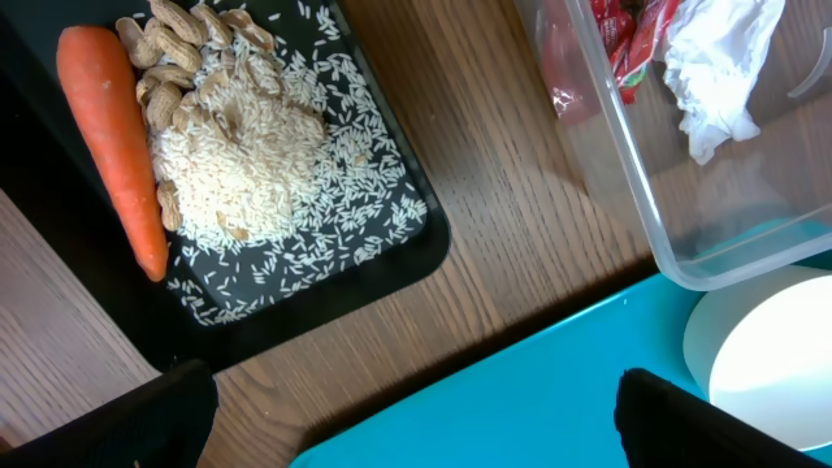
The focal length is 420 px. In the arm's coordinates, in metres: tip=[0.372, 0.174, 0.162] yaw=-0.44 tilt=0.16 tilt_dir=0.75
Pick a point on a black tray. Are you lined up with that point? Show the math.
Black tray: at (403, 241)
Where the gripper would land: (400, 208)
Offset right in the picture ≈ 0.002 m
Offset up in the picture ≈ -0.021 m
Picture right, in the arm's axes = (cos(yaw), sin(yaw)) = (cos(-0.44), sin(-0.44)) = (0.905, -0.426)
Picture up, in the arm's axes = (-sin(yaw), cos(yaw)) = (0.426, 0.905)
Move = offset right * picture right + offset up * picture up = 0.002 * (0.905, -0.426) + (-0.021) * (0.426, 0.905) = (-0.007, -0.020) m
Target = tip + move = (0.372, 0.174) + (-0.007, -0.020) = (0.365, 0.154) m
Length of the move = sqrt((-0.007)^2 + (-0.020)^2) = 0.021 m
Lined up (within 0.02 m)? 0.021 >= 0.02, so no
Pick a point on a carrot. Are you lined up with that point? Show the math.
Carrot: at (115, 143)
Where the gripper would land: (400, 208)
Offset right in the picture ≈ -0.144 m
Offset up in the picture ≈ 0.040 m
Picture right, in the arm's axes = (cos(yaw), sin(yaw)) = (cos(-0.44), sin(-0.44)) = (0.905, -0.426)
Picture up, in the arm's axes = (-sin(yaw), cos(yaw)) = (0.426, 0.905)
Move = offset right * picture right + offset up * picture up = -0.144 * (0.905, -0.426) + 0.040 * (0.426, 0.905) = (-0.113, 0.098) m
Target = tip + move = (0.372, 0.174) + (-0.113, 0.098) = (0.259, 0.272) m
Length of the move = sqrt((-0.113)^2 + 0.098^2) = 0.150 m
Lined up (within 0.02 m)? 0.150 >= 0.02, so no
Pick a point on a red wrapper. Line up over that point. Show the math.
Red wrapper: at (622, 39)
Where the gripper would land: (400, 208)
Offset right in the picture ≈ 0.110 m
Offset up in the picture ≈ 0.092 m
Picture right, in the arm's axes = (cos(yaw), sin(yaw)) = (cos(-0.44), sin(-0.44)) = (0.905, -0.426)
Picture up, in the arm's axes = (-sin(yaw), cos(yaw)) = (0.426, 0.905)
Move = offset right * picture right + offset up * picture up = 0.110 * (0.905, -0.426) + 0.092 * (0.426, 0.905) = (0.139, 0.036) m
Target = tip + move = (0.372, 0.174) + (0.139, 0.036) = (0.511, 0.210) m
Length of the move = sqrt(0.139^2 + 0.036^2) = 0.144 m
Lined up before the move (within 0.02 m)? 0.144 >= 0.02, so no
